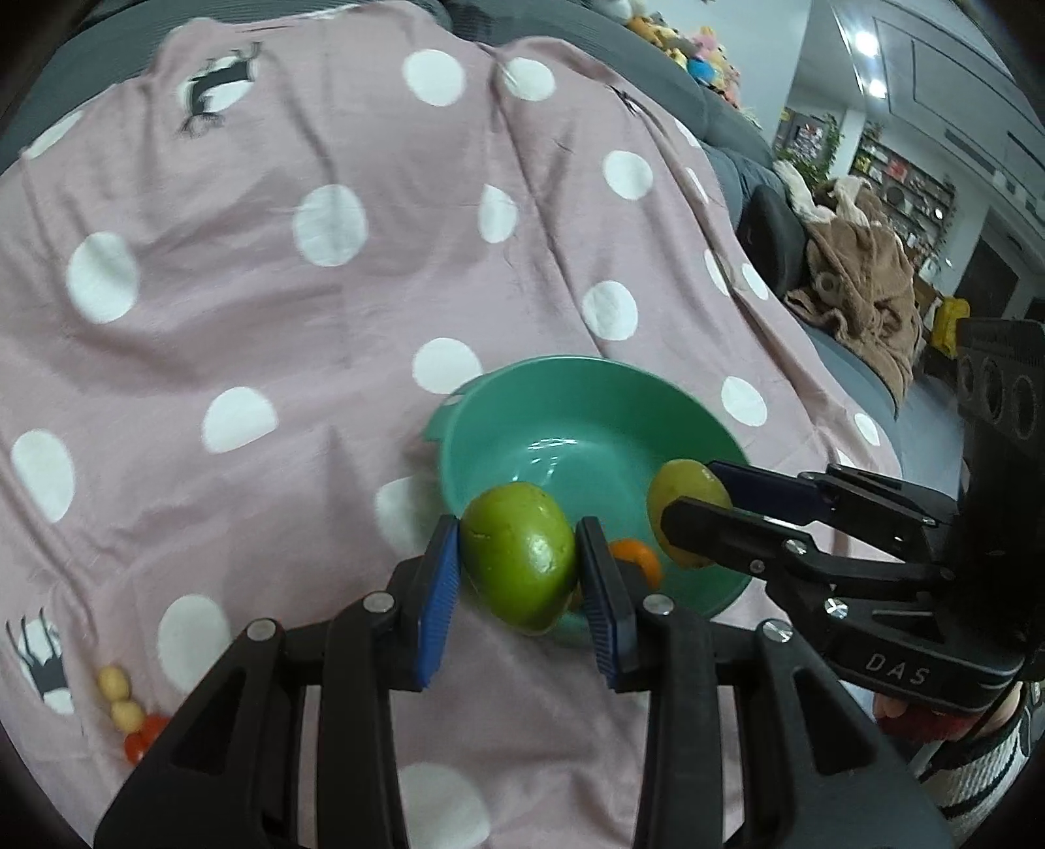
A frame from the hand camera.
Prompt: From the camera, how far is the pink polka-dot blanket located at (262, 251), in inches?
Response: approx. 9.5 in

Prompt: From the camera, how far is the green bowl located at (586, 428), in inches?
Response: approx. 12.9 in

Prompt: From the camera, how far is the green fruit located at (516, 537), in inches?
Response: approx. 4.0 in

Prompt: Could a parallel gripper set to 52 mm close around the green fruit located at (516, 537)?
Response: yep

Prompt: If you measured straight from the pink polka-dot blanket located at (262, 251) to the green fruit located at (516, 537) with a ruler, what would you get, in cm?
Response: approx. 29.6 cm

